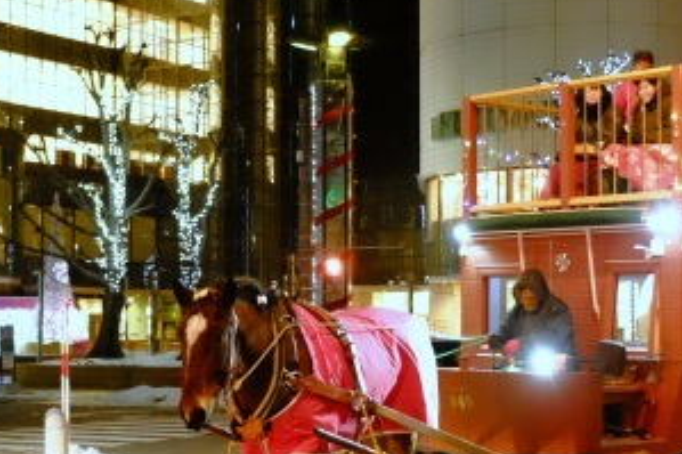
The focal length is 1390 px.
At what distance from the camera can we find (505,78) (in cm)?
4831

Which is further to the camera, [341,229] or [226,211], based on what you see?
[226,211]

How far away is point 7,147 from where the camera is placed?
187 ft

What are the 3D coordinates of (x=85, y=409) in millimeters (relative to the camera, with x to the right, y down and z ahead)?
(-6299, 4509, 34503)

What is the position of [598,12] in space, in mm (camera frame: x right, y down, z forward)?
(8839, -7345, 47634)

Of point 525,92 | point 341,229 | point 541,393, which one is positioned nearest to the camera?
point 541,393

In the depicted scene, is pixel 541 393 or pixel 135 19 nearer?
pixel 541 393

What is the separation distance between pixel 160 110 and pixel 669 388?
6137 centimetres

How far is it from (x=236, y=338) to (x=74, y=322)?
47.3ft

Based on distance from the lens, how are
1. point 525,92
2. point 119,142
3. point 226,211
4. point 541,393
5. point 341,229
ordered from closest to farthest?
point 541,393
point 525,92
point 341,229
point 119,142
point 226,211

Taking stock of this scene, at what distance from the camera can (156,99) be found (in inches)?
2832

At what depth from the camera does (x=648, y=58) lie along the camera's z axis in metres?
12.9

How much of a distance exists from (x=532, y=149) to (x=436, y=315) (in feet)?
118

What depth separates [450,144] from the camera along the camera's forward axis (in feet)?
164

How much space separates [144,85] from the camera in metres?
71.0

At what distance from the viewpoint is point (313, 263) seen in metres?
26.3

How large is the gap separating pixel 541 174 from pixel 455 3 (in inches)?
1425

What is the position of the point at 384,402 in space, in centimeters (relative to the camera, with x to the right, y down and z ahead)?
(34, 137, 1084)

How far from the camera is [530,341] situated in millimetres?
12160

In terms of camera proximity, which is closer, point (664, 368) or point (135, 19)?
point (664, 368)

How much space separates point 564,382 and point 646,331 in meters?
1.71

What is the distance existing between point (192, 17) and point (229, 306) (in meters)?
63.9

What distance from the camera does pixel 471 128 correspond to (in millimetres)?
13639
